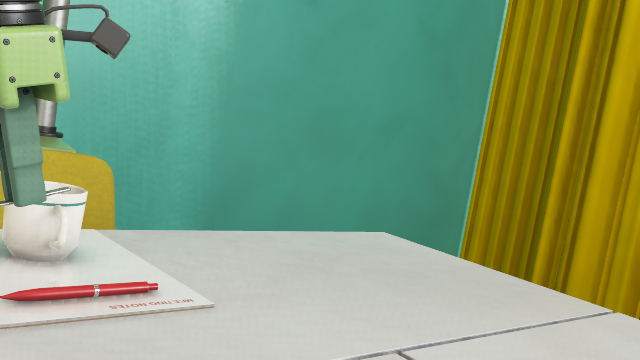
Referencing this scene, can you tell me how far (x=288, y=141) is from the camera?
8.091 feet

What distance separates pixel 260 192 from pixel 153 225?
45.6cm

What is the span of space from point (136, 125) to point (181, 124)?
6.49 inches

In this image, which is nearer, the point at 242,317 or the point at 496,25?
the point at 242,317

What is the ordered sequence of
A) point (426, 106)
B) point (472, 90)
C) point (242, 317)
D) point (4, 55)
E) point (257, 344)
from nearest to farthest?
point (4, 55), point (257, 344), point (242, 317), point (426, 106), point (472, 90)

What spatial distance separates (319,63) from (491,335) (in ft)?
6.416

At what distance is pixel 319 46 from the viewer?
247.9 centimetres

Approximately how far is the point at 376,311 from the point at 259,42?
1.786 meters

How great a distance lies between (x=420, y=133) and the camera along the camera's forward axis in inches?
116.81

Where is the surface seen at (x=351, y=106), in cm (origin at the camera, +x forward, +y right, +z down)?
(264.9, 13.6, -31.8)

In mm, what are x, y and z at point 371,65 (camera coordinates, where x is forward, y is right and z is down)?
(2680, 226, -502)

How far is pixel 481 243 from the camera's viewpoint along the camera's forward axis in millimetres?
3271

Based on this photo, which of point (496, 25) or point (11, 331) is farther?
point (496, 25)

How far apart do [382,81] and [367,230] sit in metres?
0.688

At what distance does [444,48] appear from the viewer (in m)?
2.966

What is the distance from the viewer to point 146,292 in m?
0.580

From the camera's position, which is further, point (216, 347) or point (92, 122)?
point (92, 122)

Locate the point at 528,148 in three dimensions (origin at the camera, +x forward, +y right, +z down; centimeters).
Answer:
(305.2, 104.0, -15.7)

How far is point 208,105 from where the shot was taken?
220.7cm

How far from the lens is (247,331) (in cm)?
53.9

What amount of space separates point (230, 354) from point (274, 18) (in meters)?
1.985

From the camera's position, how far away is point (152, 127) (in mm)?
2086

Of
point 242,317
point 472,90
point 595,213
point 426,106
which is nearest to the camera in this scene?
point 242,317
